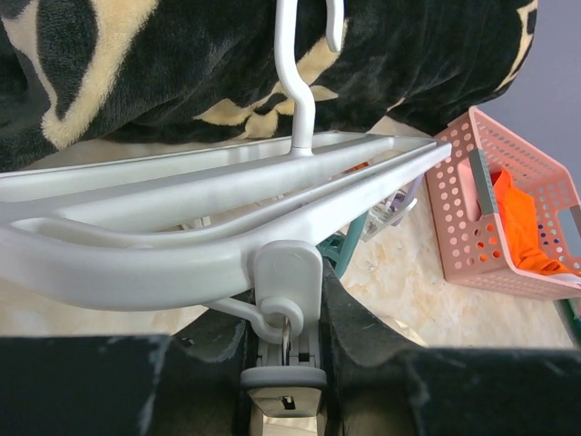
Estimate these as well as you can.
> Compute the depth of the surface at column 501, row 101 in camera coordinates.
75.8 centimeters.
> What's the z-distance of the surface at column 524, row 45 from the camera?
47.6 centimeters.
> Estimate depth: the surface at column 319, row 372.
8.4 centimeters.
